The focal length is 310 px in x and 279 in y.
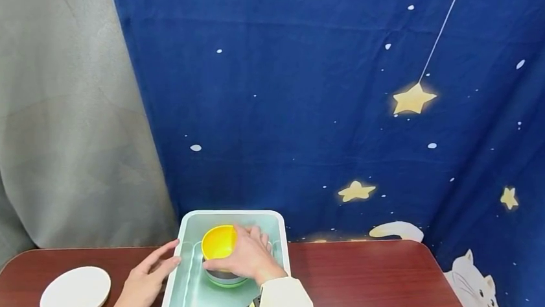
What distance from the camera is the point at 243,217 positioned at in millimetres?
669

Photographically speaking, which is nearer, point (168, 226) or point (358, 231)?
point (168, 226)

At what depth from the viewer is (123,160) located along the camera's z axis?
54.0 centimetres

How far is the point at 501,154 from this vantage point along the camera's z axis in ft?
1.85

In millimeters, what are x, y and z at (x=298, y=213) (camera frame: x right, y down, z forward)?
(59, 151, 686)

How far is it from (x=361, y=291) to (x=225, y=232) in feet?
1.10

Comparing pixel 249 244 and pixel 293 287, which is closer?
pixel 293 287

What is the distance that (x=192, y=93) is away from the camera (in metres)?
0.47

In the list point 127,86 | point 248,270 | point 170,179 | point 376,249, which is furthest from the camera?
point 376,249

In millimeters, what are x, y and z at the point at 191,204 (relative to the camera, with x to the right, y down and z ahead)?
(-170, 120, 645)

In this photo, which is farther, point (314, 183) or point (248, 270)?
point (314, 183)

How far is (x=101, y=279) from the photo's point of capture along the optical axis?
0.59m

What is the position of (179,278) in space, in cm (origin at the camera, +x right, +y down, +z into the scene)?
(-19.0, 28.4, 62.6)

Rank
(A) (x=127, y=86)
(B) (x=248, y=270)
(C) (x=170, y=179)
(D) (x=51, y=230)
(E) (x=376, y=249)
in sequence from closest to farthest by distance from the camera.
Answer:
(A) (x=127, y=86) → (B) (x=248, y=270) → (C) (x=170, y=179) → (D) (x=51, y=230) → (E) (x=376, y=249)

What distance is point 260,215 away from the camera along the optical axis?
661 millimetres

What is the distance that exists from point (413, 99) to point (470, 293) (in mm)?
481

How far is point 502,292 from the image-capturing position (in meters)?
0.54

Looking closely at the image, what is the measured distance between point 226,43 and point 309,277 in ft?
1.87

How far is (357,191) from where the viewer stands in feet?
2.14

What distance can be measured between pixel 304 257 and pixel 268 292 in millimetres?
293

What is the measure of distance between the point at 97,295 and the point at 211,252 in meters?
0.22

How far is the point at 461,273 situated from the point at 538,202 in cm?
27.5

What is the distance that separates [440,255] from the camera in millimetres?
737
